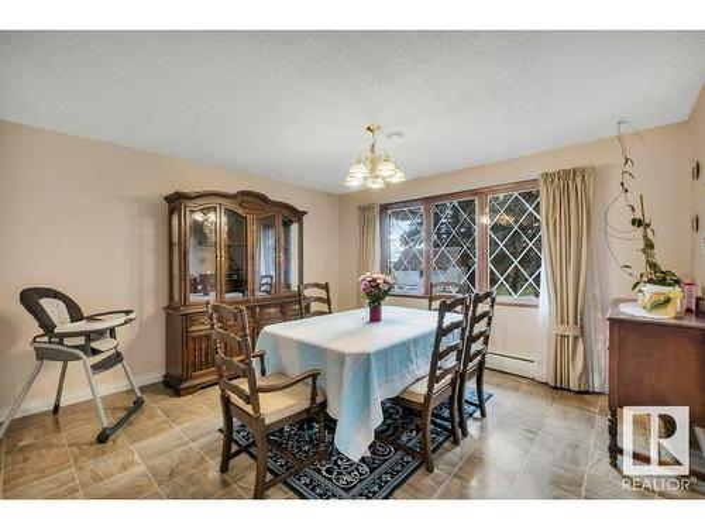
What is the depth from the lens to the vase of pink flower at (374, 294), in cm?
239.6
